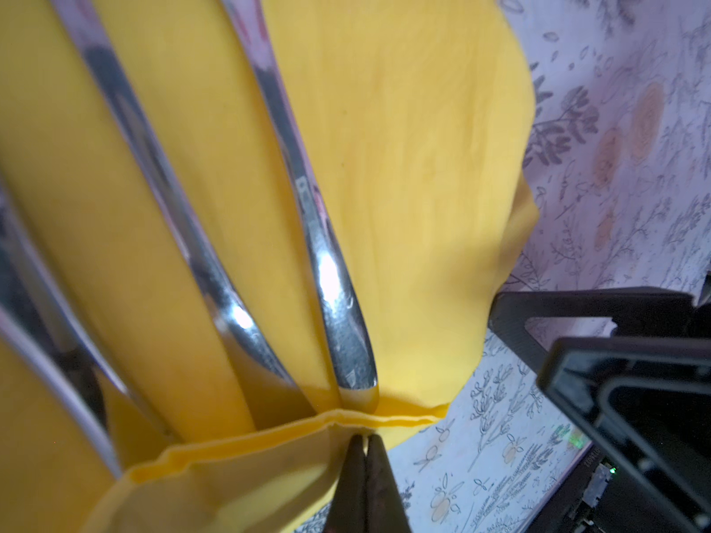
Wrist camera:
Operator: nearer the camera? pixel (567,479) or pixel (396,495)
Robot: pixel (396,495)
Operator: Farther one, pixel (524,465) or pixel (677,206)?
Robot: pixel (677,206)
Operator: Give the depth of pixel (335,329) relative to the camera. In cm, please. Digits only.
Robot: 7.9
